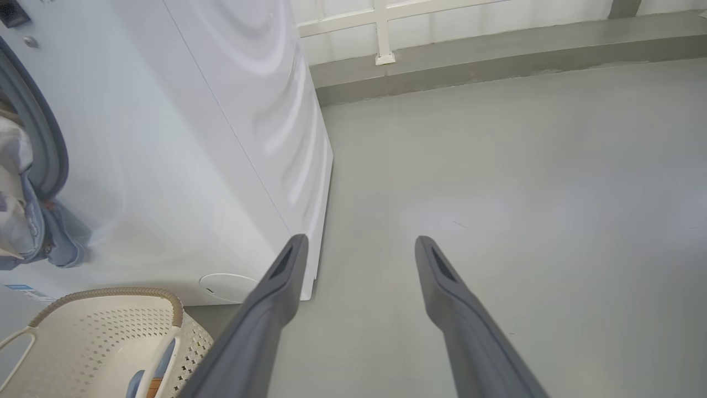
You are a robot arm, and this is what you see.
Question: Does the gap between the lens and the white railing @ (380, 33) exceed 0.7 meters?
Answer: Yes.

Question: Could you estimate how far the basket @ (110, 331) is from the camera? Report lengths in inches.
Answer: 17.6 inches.

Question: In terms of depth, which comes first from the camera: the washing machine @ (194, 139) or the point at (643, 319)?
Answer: That would be the washing machine @ (194, 139).

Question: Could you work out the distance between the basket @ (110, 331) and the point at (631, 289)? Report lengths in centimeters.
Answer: Somewhere around 81.8 centimeters.

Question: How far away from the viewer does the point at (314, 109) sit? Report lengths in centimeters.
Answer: It's about 58.6 centimeters away.

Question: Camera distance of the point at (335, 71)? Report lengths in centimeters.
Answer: Close to 101.7 centimeters.

